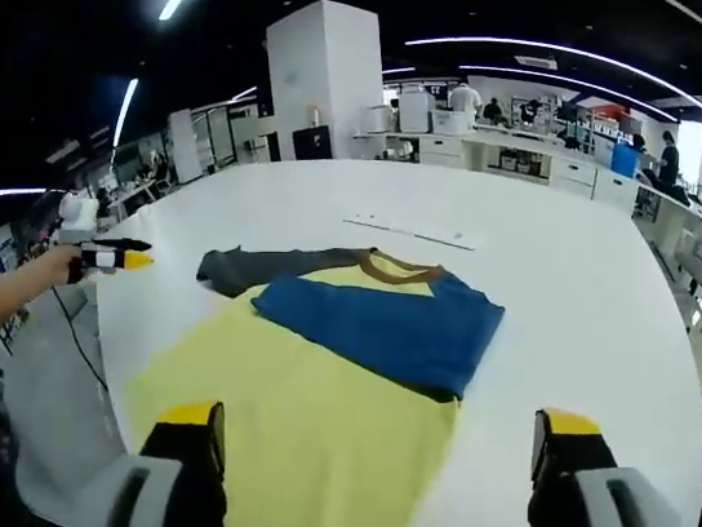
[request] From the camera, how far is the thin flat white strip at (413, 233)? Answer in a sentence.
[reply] Measured from the camera, the thin flat white strip at (413, 233) is 20.3 inches away.
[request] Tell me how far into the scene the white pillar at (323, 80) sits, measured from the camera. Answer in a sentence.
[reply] In this image, the depth of the white pillar at (323, 80) is roughly 95.2 inches.
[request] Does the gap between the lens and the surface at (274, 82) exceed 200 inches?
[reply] no
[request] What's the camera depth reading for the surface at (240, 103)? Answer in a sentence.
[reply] Measured from the camera, the surface at (240, 103) is 200.9 inches away.
